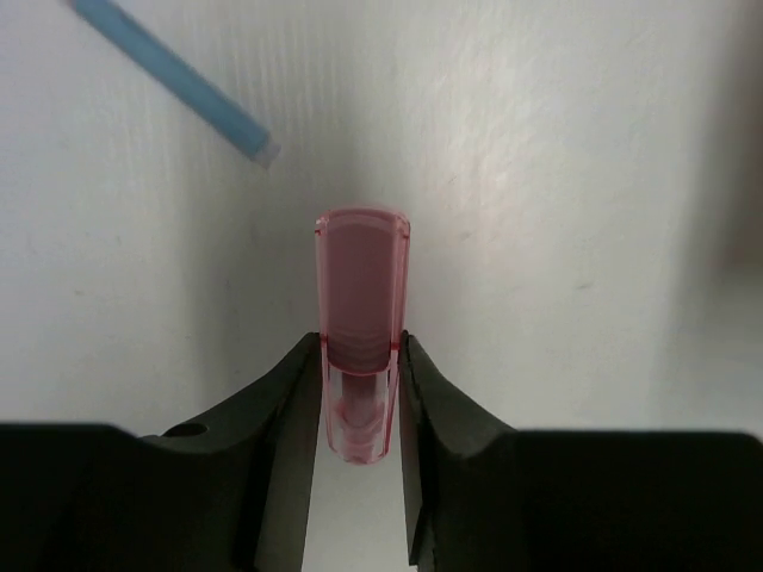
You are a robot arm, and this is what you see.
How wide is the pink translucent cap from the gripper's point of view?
24 mm
